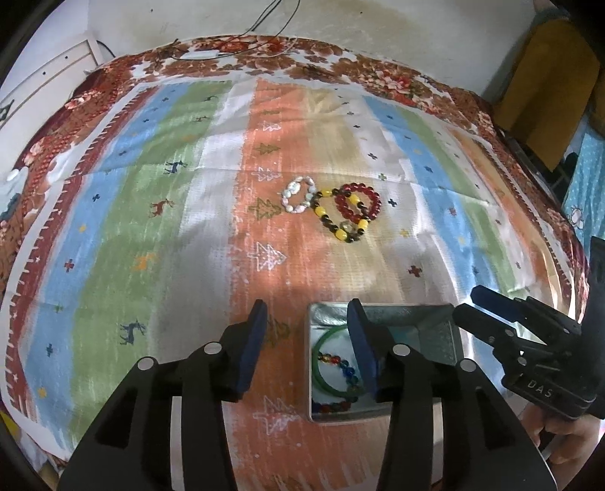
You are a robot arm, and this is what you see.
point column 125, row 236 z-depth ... 224 mm
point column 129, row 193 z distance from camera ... 256 mm
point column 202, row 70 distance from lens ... 522 mm
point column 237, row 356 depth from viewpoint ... 74 mm
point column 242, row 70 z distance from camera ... 554 mm
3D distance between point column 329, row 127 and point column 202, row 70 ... 511 mm
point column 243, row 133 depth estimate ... 367 mm
